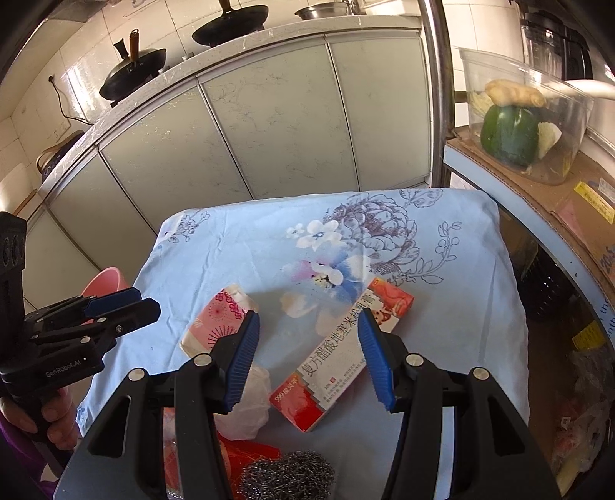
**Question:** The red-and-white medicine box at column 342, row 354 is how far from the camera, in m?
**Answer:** Somewhere near 0.162 m.

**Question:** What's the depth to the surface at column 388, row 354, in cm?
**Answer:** The camera is 8.2 cm from the surface at column 388, row 354.

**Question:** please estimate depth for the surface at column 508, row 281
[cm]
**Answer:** I'd say 16.7 cm.

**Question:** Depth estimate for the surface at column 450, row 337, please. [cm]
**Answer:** It's about 16.5 cm away.

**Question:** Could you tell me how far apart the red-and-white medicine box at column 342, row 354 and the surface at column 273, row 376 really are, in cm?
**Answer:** It's about 7.0 cm.

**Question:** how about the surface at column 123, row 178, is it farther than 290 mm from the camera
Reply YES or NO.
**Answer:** YES

